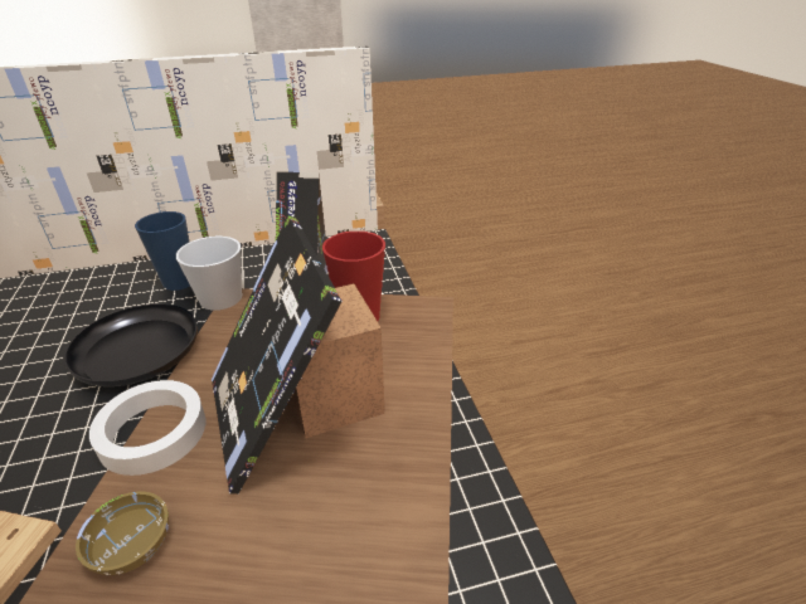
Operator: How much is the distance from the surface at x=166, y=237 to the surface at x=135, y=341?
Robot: About 144 millimeters
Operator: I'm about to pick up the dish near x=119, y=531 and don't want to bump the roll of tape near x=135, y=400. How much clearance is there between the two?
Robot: About 34 millimeters
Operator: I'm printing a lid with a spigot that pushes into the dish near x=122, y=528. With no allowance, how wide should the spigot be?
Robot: About 63 millimeters
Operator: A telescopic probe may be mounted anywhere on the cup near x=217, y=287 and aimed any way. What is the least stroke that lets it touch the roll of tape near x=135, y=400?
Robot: About 155 millimeters
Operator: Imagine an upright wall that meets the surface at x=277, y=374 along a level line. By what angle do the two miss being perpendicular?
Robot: About 58 deg
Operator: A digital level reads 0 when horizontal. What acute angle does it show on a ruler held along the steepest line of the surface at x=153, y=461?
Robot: About 89 deg
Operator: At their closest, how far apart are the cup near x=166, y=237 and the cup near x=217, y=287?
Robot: About 16 millimeters
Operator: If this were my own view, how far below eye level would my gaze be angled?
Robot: About 35 deg
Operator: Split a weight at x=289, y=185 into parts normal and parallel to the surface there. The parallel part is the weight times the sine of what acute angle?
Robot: About 58 deg
